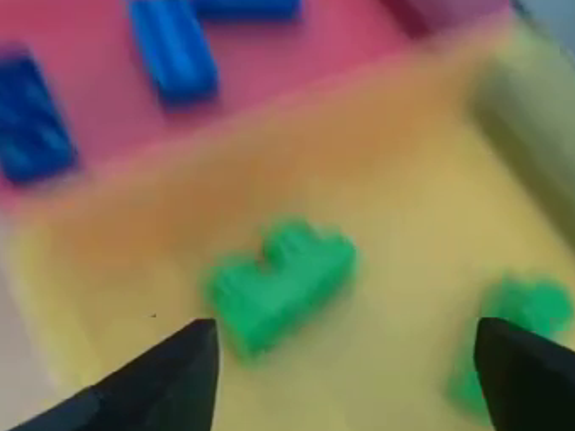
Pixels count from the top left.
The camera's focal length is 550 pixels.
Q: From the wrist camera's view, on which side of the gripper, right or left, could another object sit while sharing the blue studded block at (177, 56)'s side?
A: Left
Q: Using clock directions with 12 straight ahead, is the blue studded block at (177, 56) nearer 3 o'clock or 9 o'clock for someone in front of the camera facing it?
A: 3 o'clock
